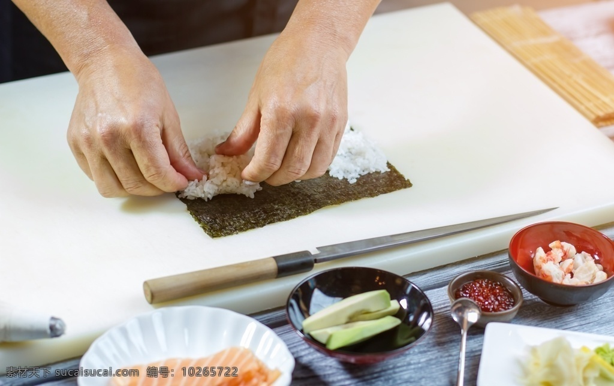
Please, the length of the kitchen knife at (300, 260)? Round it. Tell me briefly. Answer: About 13 inches, I think.
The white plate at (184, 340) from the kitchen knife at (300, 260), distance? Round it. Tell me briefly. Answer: roughly 5 inches
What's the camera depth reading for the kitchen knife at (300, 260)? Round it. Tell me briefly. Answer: It's roughly 33 inches from the lens.
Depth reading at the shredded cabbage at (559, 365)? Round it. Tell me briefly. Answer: The camera is 29 inches from the shredded cabbage at (559, 365).
